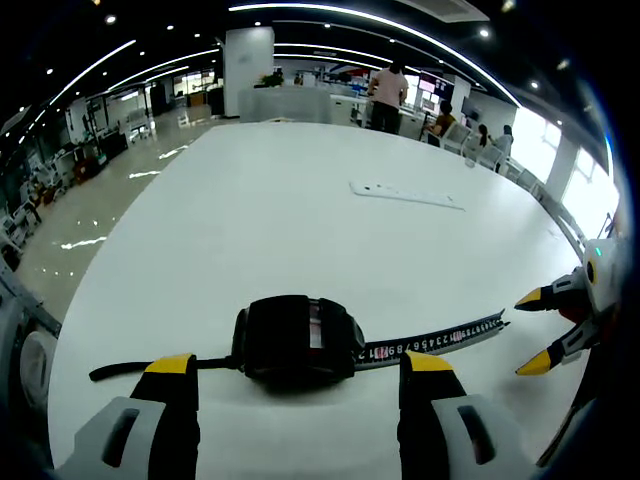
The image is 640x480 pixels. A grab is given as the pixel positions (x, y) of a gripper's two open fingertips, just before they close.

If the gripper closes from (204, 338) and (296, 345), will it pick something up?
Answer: No

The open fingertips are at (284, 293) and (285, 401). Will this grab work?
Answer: Yes

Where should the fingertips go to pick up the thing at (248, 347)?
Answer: [[275, 293], [336, 401]]

